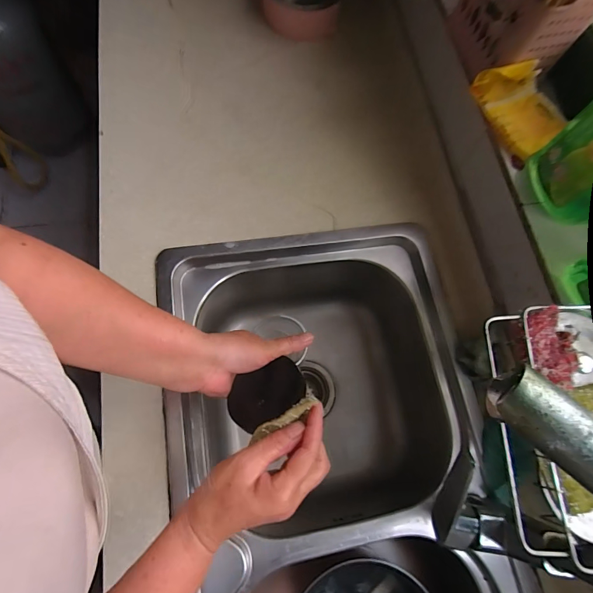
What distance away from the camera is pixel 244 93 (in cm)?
64.1

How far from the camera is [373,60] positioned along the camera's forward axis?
2.069 feet

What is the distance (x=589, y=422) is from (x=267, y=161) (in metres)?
0.562

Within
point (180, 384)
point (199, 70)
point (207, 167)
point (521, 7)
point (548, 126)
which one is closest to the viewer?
point (180, 384)

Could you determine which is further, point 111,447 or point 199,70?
point 199,70

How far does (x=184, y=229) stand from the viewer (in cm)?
54.4

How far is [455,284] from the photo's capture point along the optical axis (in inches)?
21.48

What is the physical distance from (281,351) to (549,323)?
0.245 meters

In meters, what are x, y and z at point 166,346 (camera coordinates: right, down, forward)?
(-0.118, 0.045, 0.336)

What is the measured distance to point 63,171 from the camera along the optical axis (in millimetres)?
1593

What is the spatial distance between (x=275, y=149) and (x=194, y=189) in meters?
0.155

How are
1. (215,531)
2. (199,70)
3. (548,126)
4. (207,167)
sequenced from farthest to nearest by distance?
1. (199,70)
2. (207,167)
3. (548,126)
4. (215,531)

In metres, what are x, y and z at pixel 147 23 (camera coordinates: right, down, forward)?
(-0.284, -0.521, 0.704)

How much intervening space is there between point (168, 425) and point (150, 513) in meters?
0.095

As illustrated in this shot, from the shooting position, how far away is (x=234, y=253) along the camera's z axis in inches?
21.14

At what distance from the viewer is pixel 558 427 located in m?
0.155

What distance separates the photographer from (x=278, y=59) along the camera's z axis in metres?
0.661

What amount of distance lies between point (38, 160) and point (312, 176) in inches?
51.89

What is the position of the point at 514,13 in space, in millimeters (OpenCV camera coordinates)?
(252, -327, 427)

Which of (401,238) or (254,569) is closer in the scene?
(254,569)

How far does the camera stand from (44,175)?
1439 mm

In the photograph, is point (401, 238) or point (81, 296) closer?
point (81, 296)

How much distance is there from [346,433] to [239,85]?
25.14 inches
